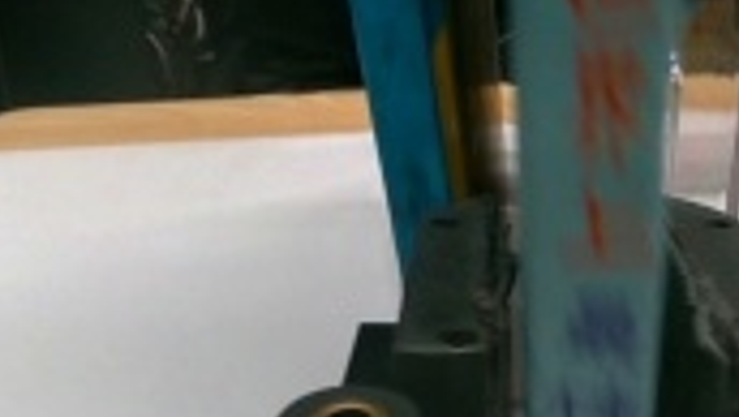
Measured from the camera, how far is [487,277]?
0.297 feet

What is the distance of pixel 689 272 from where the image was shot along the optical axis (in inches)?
3.42

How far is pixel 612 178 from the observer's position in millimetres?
62

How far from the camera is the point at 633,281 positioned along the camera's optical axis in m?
0.065

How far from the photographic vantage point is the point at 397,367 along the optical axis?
3.09 inches

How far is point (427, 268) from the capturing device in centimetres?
9.3

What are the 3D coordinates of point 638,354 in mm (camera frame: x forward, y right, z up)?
(67, 20, -11)

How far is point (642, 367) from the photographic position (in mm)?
67

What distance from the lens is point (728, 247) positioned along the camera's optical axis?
9.2cm

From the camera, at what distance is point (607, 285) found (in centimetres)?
6.5
